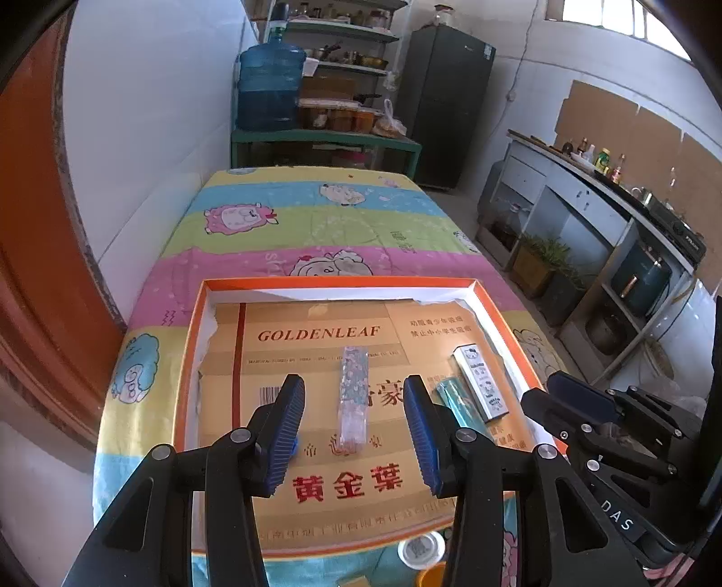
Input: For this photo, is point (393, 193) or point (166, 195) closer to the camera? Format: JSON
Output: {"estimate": "point (166, 195)"}
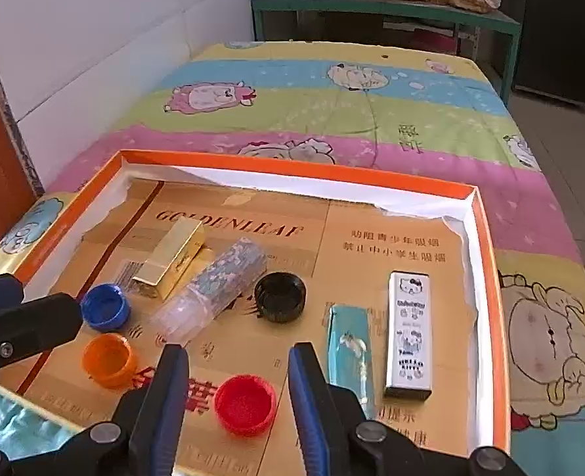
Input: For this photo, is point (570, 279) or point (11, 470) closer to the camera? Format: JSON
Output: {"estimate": "point (11, 470)"}
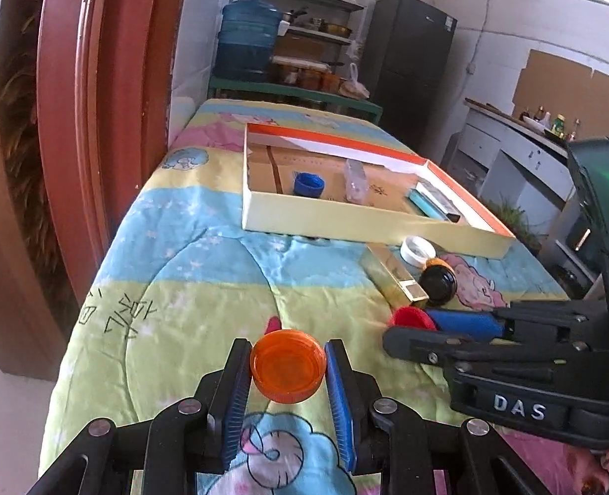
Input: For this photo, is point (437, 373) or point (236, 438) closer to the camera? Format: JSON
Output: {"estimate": "point (236, 438)"}
